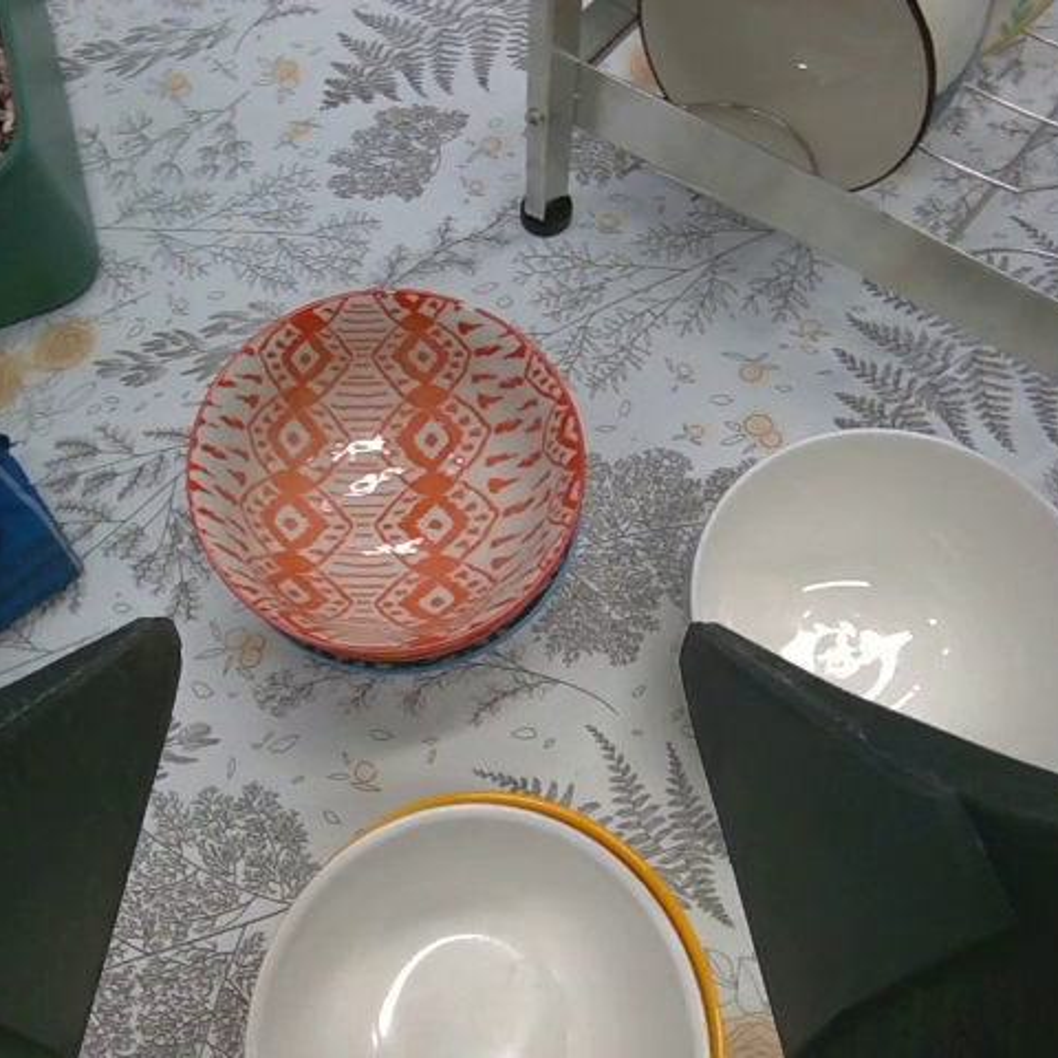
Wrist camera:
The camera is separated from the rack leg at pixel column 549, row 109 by 32.4 cm.
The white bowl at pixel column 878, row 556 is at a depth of 29.8 cm.
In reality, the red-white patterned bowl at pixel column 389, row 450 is 11.7 cm wide.
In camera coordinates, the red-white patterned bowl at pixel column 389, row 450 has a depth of 30.3 cm.
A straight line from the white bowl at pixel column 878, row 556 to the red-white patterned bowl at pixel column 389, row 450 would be 17.4 cm long.
